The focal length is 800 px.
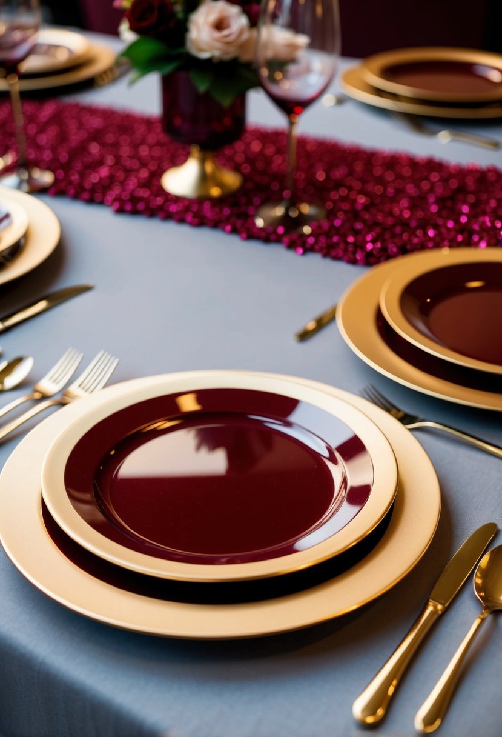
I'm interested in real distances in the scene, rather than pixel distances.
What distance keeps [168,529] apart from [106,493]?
57 mm

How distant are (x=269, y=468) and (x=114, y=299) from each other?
381 millimetres

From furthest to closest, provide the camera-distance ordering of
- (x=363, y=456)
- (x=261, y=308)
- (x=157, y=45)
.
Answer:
(x=157, y=45) → (x=261, y=308) → (x=363, y=456)

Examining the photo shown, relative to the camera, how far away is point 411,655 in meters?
0.46

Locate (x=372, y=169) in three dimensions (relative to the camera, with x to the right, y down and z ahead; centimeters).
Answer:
(18, -30, 119)

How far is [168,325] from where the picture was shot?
0.85 metres

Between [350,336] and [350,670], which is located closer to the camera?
[350,670]

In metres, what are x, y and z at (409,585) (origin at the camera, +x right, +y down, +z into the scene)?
(0.10, 0.14, 0.52)

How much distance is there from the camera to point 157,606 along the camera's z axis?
46 cm

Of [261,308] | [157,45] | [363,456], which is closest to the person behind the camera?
[363,456]

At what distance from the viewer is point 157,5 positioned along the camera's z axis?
1.00m

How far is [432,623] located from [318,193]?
75 centimetres

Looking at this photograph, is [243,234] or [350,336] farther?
[243,234]

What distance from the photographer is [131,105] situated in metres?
1.46

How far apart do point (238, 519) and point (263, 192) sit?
0.69 metres

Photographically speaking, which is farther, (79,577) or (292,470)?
(292,470)

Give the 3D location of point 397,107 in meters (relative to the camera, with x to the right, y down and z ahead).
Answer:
(0.25, -0.45, 1.39)

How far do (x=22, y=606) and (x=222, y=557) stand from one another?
0.13m

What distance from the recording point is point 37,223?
100 cm

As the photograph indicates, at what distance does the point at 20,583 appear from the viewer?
0.52 meters

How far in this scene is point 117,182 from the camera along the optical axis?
1.16 metres

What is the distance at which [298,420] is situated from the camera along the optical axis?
2.05 feet

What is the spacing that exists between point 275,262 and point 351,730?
0.64 meters
